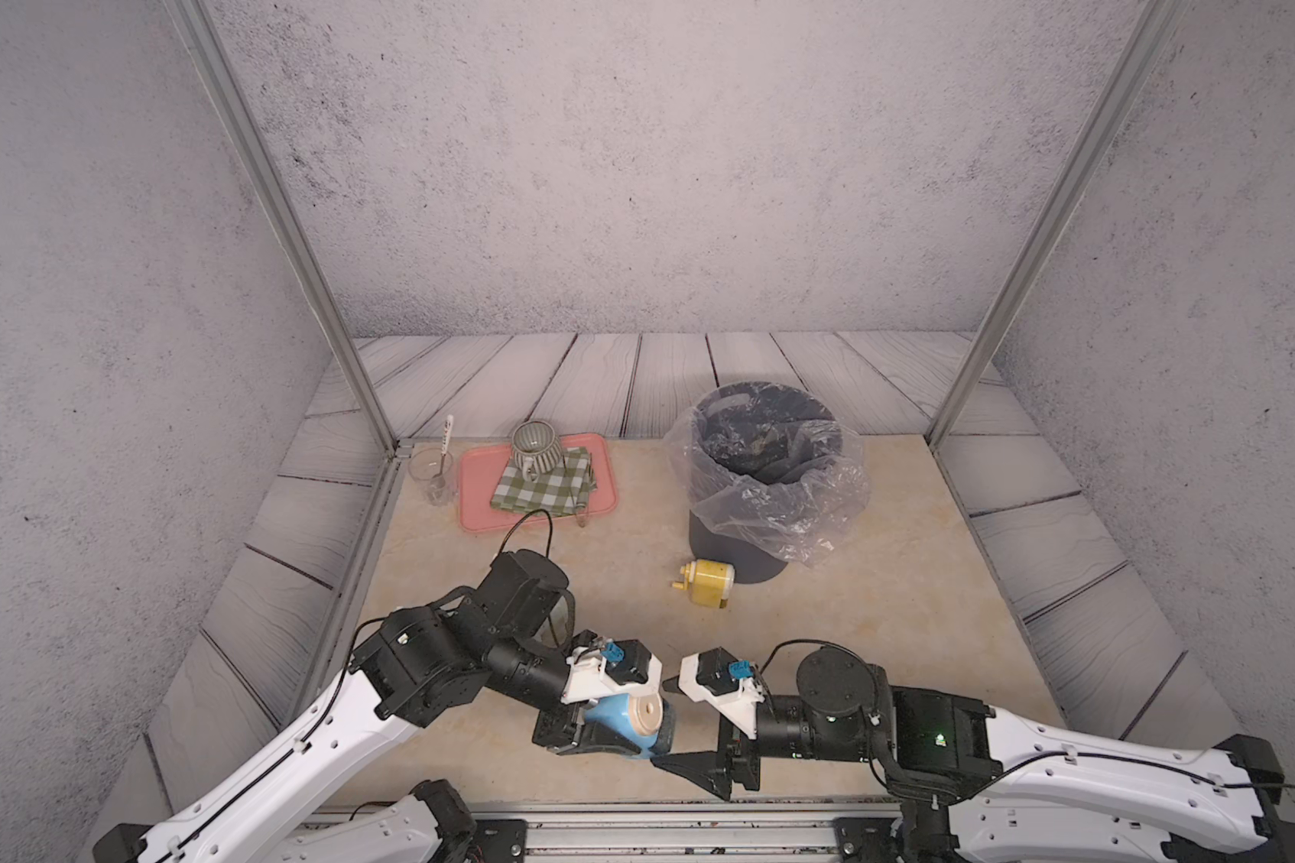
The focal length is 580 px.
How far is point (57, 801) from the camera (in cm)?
55.0
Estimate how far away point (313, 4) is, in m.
0.718
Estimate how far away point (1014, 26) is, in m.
0.738
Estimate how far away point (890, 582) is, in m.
1.011
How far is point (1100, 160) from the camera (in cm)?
82.3
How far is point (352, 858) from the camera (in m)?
0.538
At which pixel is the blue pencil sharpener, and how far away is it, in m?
(639, 717), 0.556 m
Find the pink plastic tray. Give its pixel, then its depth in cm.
(481, 466), 118.8 cm
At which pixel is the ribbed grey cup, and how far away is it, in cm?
(537, 452), 111.2 cm
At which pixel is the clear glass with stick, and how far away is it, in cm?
(434, 465), 112.6 cm
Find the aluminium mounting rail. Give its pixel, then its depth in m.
(491, 849), 0.743 m
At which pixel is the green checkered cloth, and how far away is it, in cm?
(568, 488), 113.2 cm
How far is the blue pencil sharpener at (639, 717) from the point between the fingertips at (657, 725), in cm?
5.0
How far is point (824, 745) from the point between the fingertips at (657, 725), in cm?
16.6
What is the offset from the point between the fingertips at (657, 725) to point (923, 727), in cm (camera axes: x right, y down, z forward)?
22.2, -4.2, -10.4
